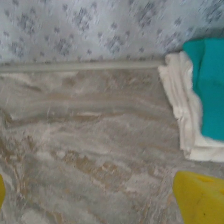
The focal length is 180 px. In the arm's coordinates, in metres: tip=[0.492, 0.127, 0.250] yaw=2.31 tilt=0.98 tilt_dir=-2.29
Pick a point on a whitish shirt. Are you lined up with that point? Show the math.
Whitish shirt: at (177, 107)
Going straight down, the gripper lands at: (112, 205)
Error right in the image ≈ 0.130 m
Error up in the image ≈ 0.151 m
Image right, in the arm's axes = (cos(yaw), sin(yaw)) = (cos(2.31), sin(2.31)) = (-0.674, 0.739)
Image up, in the arm's axes = (-sin(yaw), cos(yaw)) = (-0.739, -0.674)
Move = error right · image right + error up · image up = 0.130 · (-0.674, 0.739) + 0.151 · (-0.739, -0.674) = (-0.199, -0.006) m
Goal = tip + move = (0.492, 0.127) + (-0.199, -0.006) = (0.293, 0.121) m
Length of the move = √((-0.199)² + (-0.006)²) = 0.199 m
Lined up (within 0.02 m)? 0.199 ≥ 0.02, so no
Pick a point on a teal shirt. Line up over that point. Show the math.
Teal shirt: at (217, 93)
Going straight down, the gripper lands at: (112, 205)
Error right in the image ≈ 0.181 m
Error up in the image ≈ 0.151 m
Image right, in the arm's axes = (cos(yaw), sin(yaw)) = (cos(2.31), sin(2.31)) = (-0.674, 0.739)
Image up, in the arm's axes = (-sin(yaw), cos(yaw)) = (-0.739, -0.674)
Move = error right · image right + error up · image up = 0.181 · (-0.674, 0.739) + 0.151 · (-0.739, -0.674) = (-0.234, 0.032) m
Goal = tip + move = (0.492, 0.127) + (-0.234, 0.032) = (0.258, 0.159) m
Length of the move = √((-0.234)² + 0.032²) = 0.236 m
Already lined up (within 0.02 m)? 0.236 ≥ 0.02, so no
